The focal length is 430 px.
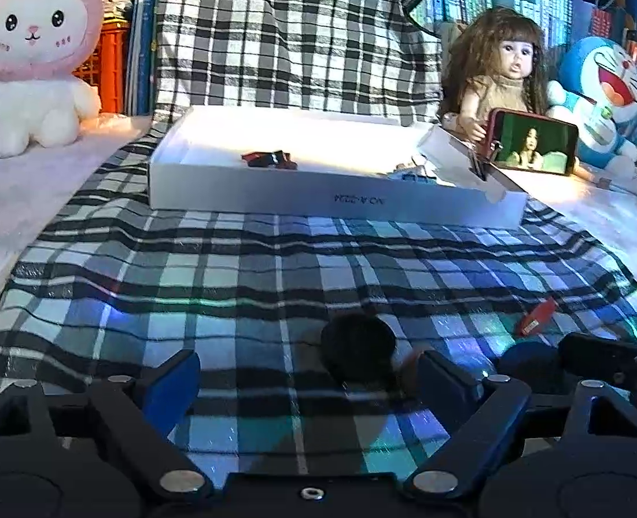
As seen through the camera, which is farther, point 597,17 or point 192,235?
point 597,17

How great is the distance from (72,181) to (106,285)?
0.603 ft

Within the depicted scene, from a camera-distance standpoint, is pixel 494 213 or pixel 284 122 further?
pixel 284 122

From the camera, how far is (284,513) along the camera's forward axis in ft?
0.18

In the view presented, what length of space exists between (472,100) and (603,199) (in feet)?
0.76

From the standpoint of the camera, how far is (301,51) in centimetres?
52.5

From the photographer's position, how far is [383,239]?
290 millimetres

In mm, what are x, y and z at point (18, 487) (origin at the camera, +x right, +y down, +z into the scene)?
(-47, 36, 48)

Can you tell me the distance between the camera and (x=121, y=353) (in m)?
0.17

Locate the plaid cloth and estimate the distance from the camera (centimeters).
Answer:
(257, 292), 22.7 centimeters

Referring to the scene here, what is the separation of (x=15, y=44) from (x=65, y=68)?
74 millimetres

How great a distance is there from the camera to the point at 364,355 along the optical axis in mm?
182

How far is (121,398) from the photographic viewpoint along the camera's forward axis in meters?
0.08

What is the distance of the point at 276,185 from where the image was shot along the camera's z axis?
0.973 ft

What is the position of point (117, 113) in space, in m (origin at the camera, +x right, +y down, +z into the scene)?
(-0.277, -0.201, 0.527)

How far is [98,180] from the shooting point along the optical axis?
32.5 centimetres

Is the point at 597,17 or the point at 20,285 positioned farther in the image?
the point at 597,17

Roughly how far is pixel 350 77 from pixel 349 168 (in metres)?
0.21
